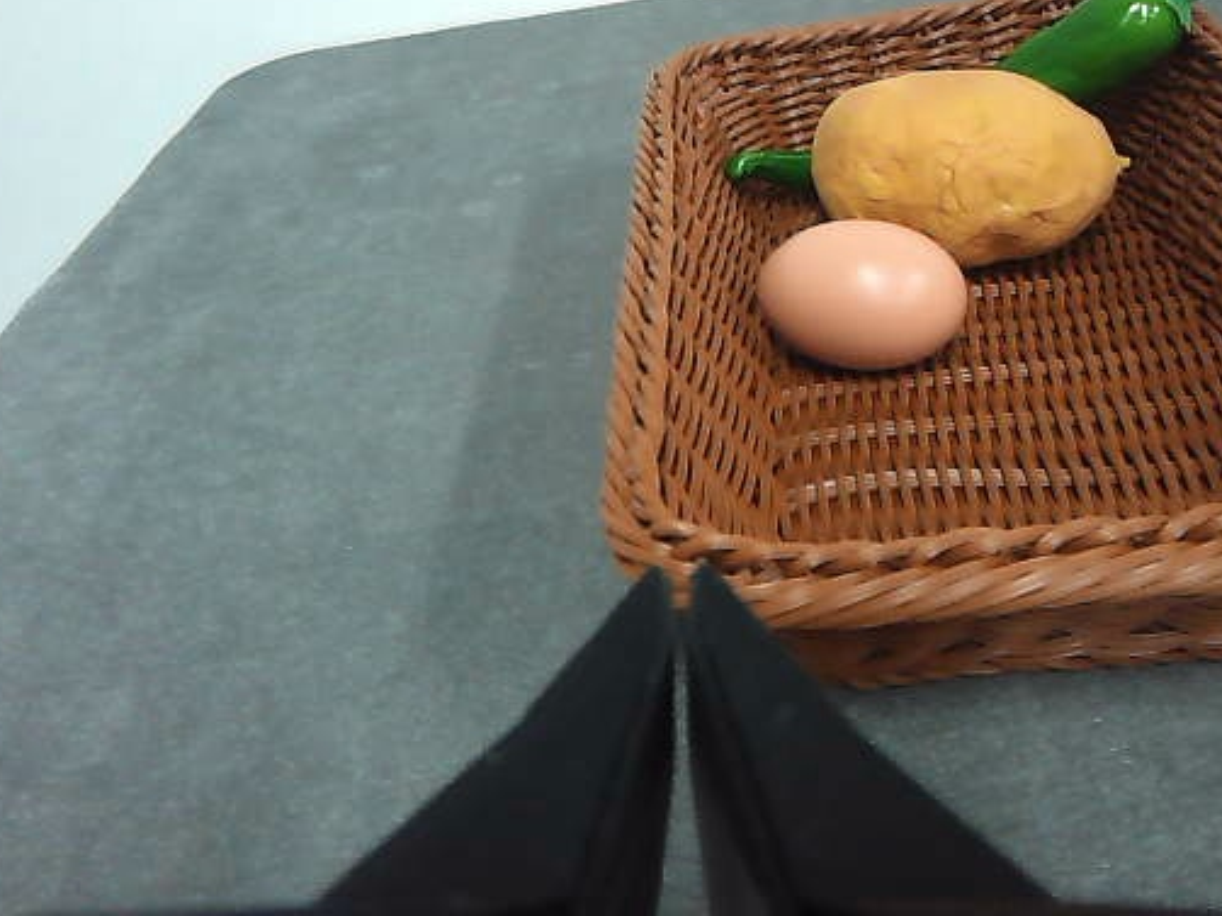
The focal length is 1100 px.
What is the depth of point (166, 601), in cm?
30.7
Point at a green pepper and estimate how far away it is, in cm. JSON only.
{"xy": [1113, 37], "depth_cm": 36.7}
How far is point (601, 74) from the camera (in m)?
0.616
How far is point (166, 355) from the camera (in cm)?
42.1
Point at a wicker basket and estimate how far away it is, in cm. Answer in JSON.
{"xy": [1028, 601], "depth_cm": 19.2}
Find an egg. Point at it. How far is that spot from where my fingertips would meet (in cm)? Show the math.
Where the fingertips would meet: at (690, 599), depth ≈ 12.3 cm
Egg: at (863, 292), depth ≈ 30.4 cm
Forward = object depth − fingertip depth = 30.4 − 12.3 = 18.1 cm
Right of the fingertips ≈ 4.9 cm
Down from the fingertips ≈ -4.1 cm
Total distance = √(forward² + right² + down²) = √(18.1² + 4.9² + (-4.1)²) = 19.2 cm
